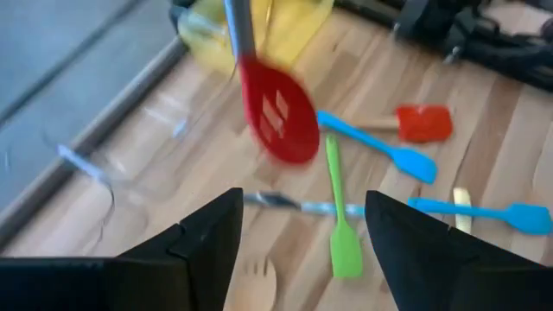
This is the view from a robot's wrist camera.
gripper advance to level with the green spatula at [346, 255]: 19.9 cm
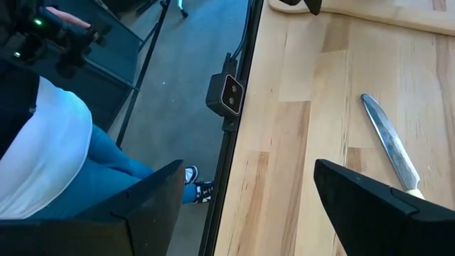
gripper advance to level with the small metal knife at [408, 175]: 9.0 cm
